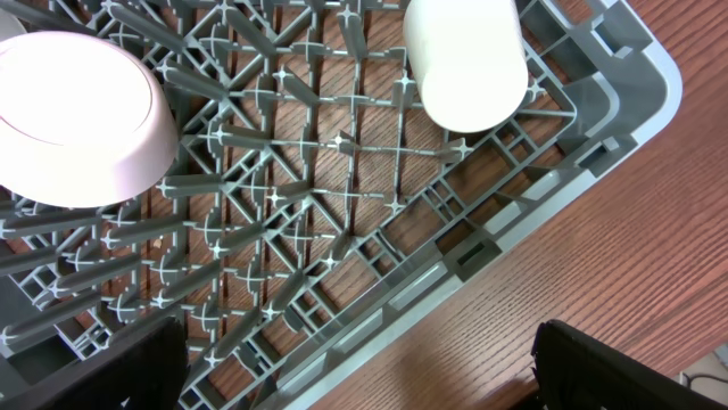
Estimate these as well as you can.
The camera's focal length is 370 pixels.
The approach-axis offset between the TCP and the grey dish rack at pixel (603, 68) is 18 cm.
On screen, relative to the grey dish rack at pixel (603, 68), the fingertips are lower.
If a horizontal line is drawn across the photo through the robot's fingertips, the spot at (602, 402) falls below it.
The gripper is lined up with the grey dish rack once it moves 15 cm to the right and 5 cm up.
